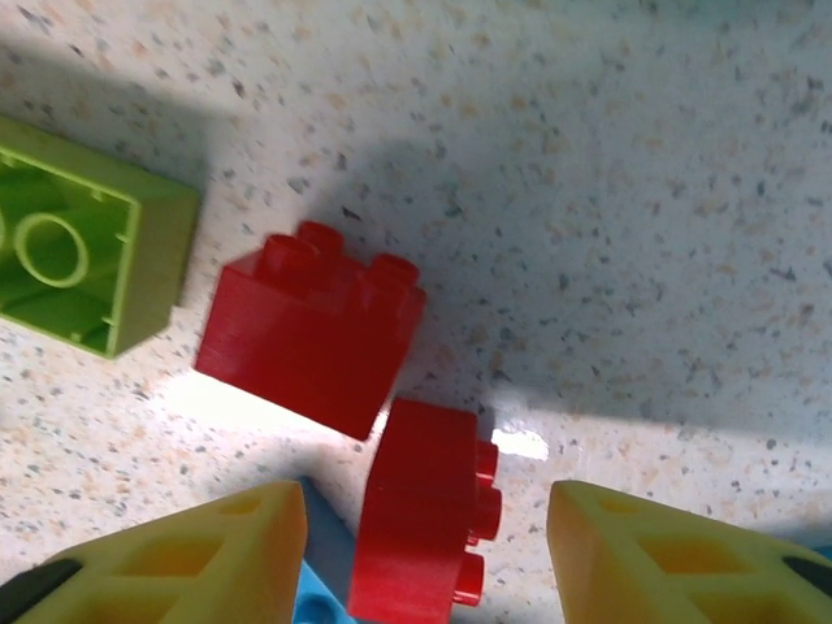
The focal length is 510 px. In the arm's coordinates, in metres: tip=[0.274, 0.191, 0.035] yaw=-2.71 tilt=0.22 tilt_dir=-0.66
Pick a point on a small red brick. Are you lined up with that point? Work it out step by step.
Small red brick: pixel (416, 553)
Where the gripper would land: (425, 506)
Offset right in the picture ≈ -0.001 m
Offset up in the picture ≈ -0.003 m
Picture right, in the arm's axes = (cos(yaw), sin(yaw)) = (cos(-2.71), sin(-2.71)) = (-0.908, -0.418)
Picture up, in the arm's axes = (-sin(yaw), cos(yaw)) = (0.418, -0.908)
Move = offset right × picture right + offset up × picture up = -0.001 × (-0.908, -0.418) + (-0.003) × (0.418, -0.908) = (0.000, 0.003) m
New position = tip + move = (0.274, 0.191) + (0.000, 0.003) = (0.274, 0.194) m
Length of the move = √(0.000² + 0.003²) = 0.003 m
Lined up (within 0.02 m)? 0.003 < 0.02, so yes
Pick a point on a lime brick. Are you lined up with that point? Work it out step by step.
Lime brick: pixel (78, 239)
Where the gripper would land: (425, 506)
Offset right in the picture ≈ -0.062 m
Offset up in the picture ≈ 0.048 m
Picture right, in the arm's axes = (cos(yaw), sin(yaw)) = (cos(-2.71), sin(-2.71)) = (-0.908, -0.418)
Picture up, in the arm's axes = (-sin(yaw), cos(yaw)) = (0.418, -0.908)
Move = offset right × picture right + offset up × picture up = -0.062 × (-0.908, -0.418) + 0.048 × (0.418, -0.908) = (0.076, -0.018) m
New position = tip + move = (0.274, 0.191) + (0.076, -0.018) = (0.350, 0.173) m
Length of the move = √(0.076² + (-0.018)²) = 0.078 m
Lined up (within 0.02 m)? 0.078 ≥ 0.02, so no
